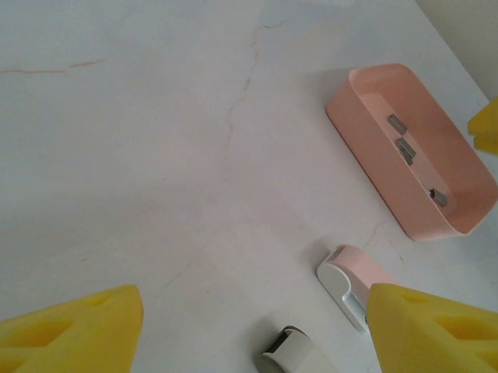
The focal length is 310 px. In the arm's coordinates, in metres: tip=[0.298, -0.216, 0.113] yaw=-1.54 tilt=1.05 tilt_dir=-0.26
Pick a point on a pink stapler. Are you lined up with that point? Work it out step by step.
Pink stapler: pixel (348, 272)
Spot straight below the gripper: (175, 329)
Error right in the image ≈ 0.104 m
Error up in the image ≈ 0.037 m
Image right, in the arm's axes = (cos(yaw), sin(yaw)) = (cos(-1.54), sin(-1.54)) = (0.031, -1.000)
Image up, in the arm's axes = (-sin(yaw), cos(yaw)) = (1.000, 0.031)
Move = error right × image right + error up × image up = 0.104 × (0.031, -1.000) + 0.037 × (1.000, 0.031) = (0.040, -0.103) m
Target = tip + move = (0.298, -0.216) + (0.040, -0.103) = (0.338, -0.319) m
Distance to move = √(0.040² + (-0.103)²) = 0.110 m
Lined up (within 0.02 m)? 0.110 ≥ 0.02, so no
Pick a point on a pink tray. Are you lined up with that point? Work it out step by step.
Pink tray: pixel (376, 92)
Spot straight below the gripper: (175, 329)
Error right in the image ≈ 0.209 m
Error up in the image ≈ 0.270 m
Image right, in the arm's axes = (cos(yaw), sin(yaw)) = (cos(-1.54), sin(-1.54)) = (0.031, -1.000)
Image up, in the arm's axes = (-sin(yaw), cos(yaw)) = (1.000, 0.031)
Move = error right × image right + error up × image up = 0.209 × (0.031, -1.000) + 0.270 × (1.000, 0.031) = (0.276, -0.201) m
Target = tip + move = (0.298, -0.216) + (0.276, -0.201) = (0.574, -0.417) m
Distance to move = √(0.276² + (-0.201)²) = 0.341 m
Lined up (within 0.02 m)? 0.341 ≥ 0.02, so no
